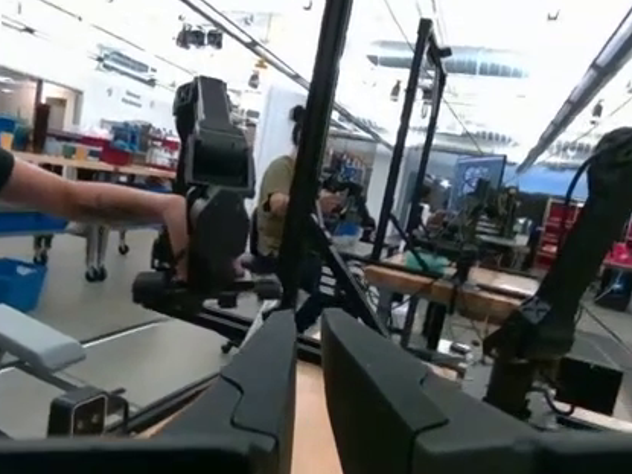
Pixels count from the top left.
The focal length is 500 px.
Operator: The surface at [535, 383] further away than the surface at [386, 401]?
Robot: Yes.
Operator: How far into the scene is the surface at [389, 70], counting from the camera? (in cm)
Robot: About 508.5 cm.
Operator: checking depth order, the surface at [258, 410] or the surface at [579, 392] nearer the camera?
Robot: The surface at [258, 410].
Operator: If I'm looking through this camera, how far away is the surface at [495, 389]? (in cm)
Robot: About 74.0 cm.
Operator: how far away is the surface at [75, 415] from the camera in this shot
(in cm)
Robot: About 41.4 cm.
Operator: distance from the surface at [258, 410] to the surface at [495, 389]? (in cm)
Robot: About 75.7 cm.
